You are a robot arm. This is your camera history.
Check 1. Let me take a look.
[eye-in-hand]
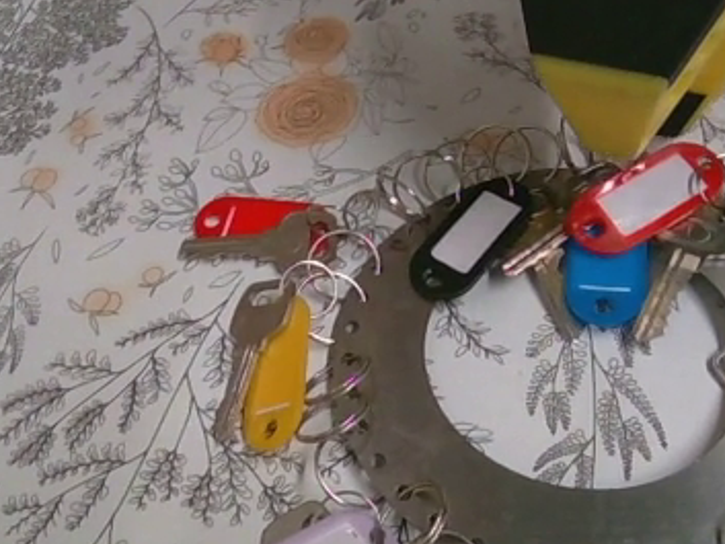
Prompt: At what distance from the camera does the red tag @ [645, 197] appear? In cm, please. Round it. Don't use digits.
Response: twenty-five centimetres

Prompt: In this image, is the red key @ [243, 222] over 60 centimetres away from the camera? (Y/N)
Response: N

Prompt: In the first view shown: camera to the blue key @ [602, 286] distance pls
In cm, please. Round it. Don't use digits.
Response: twenty-four centimetres

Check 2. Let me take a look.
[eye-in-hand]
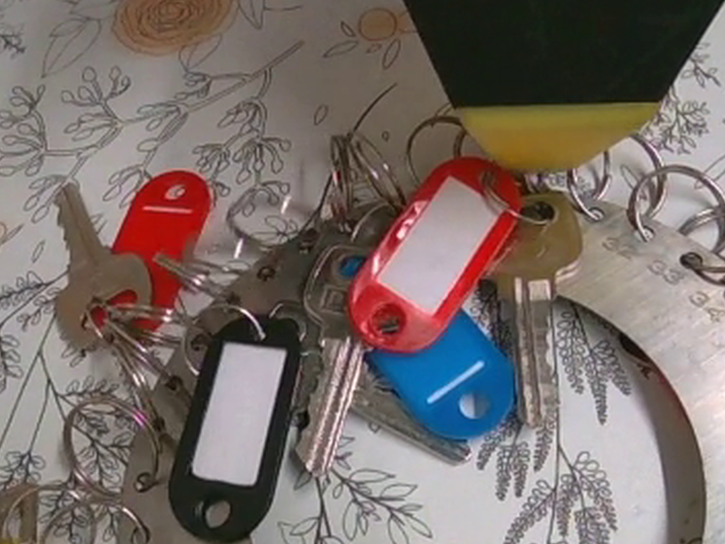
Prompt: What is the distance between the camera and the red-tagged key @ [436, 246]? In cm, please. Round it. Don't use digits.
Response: seventeen centimetres

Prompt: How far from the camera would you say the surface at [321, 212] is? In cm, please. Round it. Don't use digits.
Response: twenty centimetres

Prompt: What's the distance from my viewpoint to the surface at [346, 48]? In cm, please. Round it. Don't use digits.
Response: twenty-three centimetres

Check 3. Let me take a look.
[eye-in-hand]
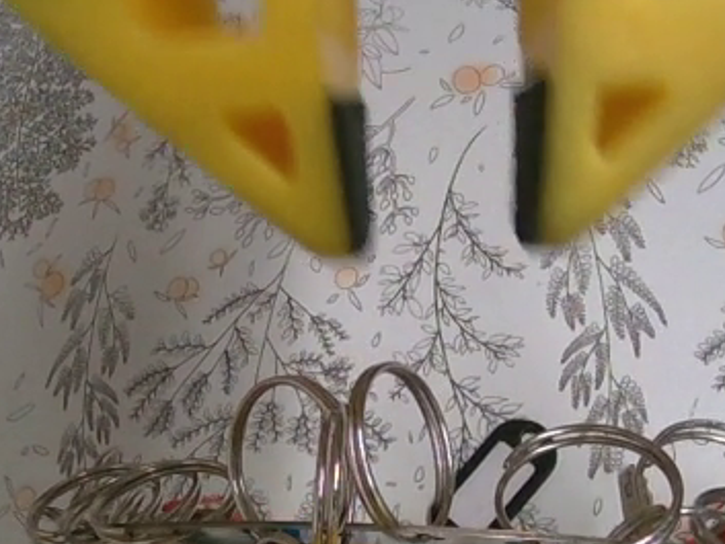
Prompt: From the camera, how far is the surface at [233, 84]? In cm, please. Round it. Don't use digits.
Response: six centimetres

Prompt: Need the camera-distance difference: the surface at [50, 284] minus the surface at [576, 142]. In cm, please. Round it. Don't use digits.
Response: twenty-seven centimetres

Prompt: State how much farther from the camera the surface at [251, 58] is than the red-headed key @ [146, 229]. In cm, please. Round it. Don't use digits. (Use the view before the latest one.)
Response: three centimetres

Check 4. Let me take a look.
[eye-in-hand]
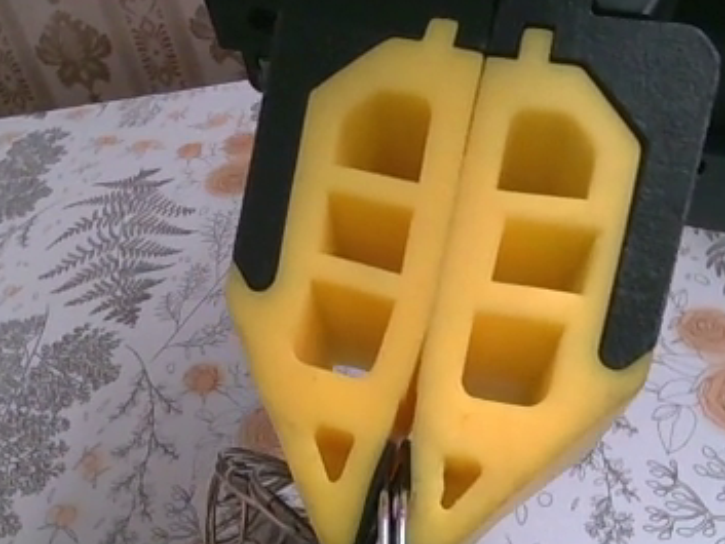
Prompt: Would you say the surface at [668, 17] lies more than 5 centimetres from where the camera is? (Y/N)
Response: Y

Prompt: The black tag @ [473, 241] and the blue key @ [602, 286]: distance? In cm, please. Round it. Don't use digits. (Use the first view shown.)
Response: four centimetres

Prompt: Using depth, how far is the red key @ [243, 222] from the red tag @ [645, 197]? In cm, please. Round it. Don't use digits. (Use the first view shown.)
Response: thirteen centimetres

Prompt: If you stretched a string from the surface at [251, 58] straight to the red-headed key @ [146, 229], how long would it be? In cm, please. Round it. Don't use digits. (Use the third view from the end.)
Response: six centimetres

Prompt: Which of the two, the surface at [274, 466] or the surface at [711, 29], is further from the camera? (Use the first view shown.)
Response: the surface at [274, 466]

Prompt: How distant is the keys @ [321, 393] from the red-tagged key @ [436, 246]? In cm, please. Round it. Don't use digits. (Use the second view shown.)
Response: four centimetres

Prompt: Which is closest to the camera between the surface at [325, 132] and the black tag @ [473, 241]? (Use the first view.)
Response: the black tag @ [473, 241]

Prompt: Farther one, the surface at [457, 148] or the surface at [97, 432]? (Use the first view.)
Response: the surface at [457, 148]

